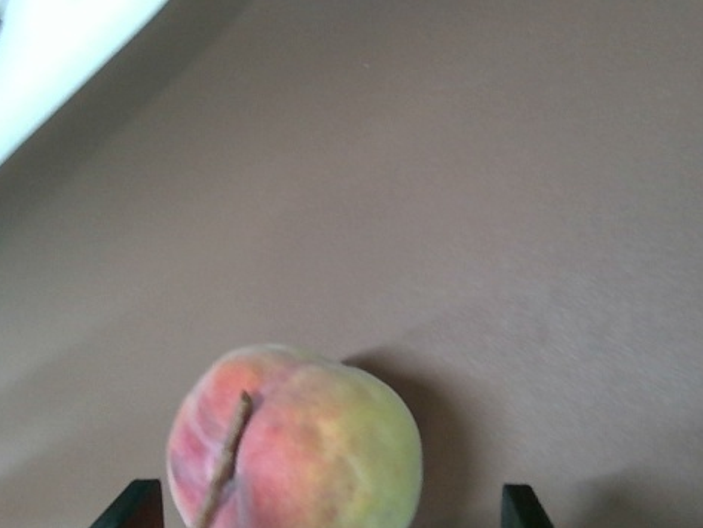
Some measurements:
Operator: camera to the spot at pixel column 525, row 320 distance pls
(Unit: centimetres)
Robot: 19.4 cm
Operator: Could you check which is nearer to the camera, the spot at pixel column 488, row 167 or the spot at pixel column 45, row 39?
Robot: the spot at pixel column 488, row 167
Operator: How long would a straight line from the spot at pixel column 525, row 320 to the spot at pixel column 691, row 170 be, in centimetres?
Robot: 6.9 cm
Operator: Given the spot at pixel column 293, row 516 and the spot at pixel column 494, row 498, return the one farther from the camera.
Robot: the spot at pixel column 494, row 498
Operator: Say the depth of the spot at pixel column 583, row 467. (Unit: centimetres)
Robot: 17.4 cm
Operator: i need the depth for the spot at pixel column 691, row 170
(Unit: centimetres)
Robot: 17.2 cm
